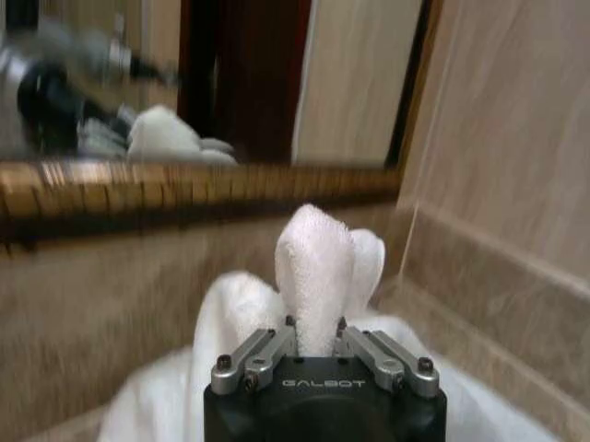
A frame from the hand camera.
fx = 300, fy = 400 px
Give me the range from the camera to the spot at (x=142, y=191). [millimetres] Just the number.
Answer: 233
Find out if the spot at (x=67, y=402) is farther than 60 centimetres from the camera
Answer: no
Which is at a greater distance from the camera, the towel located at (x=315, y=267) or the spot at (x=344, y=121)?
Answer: spot at (x=344, y=121)
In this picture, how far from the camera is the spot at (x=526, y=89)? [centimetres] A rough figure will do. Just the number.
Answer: 45
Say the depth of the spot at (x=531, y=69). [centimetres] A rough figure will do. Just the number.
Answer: 45
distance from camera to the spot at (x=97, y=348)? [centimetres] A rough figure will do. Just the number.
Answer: 25
